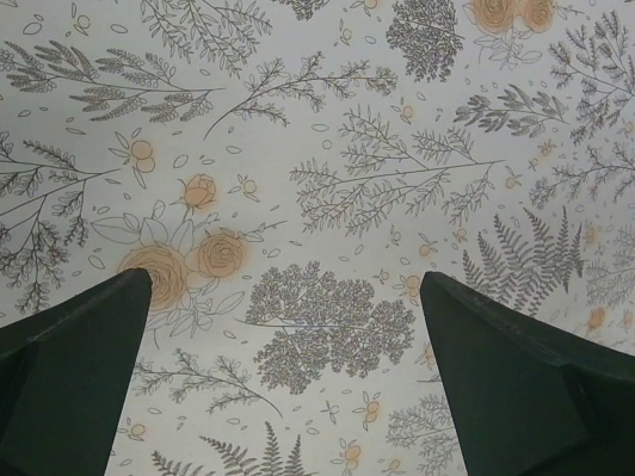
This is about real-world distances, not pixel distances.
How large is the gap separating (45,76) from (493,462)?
241mm

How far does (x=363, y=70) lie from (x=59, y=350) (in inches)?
9.76

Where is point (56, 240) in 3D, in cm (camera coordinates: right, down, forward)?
(-13.5, 0.1, 23.4)

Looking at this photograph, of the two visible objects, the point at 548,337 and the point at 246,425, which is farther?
the point at 246,425

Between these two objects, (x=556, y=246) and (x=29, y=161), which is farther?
(x=556, y=246)

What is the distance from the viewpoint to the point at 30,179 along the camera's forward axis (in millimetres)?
223

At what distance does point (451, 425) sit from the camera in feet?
1.257

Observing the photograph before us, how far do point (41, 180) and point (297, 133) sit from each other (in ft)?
0.466

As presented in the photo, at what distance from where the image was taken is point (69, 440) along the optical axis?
0.096 m

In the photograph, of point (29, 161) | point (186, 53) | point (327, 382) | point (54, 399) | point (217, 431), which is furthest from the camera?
point (327, 382)

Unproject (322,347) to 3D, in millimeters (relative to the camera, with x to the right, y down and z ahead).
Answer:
(3, 73, 316)

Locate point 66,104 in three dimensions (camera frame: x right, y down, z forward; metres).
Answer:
(-0.125, -0.067, 0.223)

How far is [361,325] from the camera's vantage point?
0.326m

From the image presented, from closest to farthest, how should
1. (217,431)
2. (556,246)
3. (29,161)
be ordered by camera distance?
(29,161), (217,431), (556,246)

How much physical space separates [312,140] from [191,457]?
0.211m

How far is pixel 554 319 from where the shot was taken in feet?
1.348

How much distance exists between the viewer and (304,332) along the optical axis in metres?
0.308

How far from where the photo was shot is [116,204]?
243 millimetres

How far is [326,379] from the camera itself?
323 millimetres

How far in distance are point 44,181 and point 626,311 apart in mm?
491

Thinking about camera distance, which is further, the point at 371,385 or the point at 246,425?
the point at 371,385

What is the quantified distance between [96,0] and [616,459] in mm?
260

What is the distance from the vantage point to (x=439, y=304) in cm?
13.9
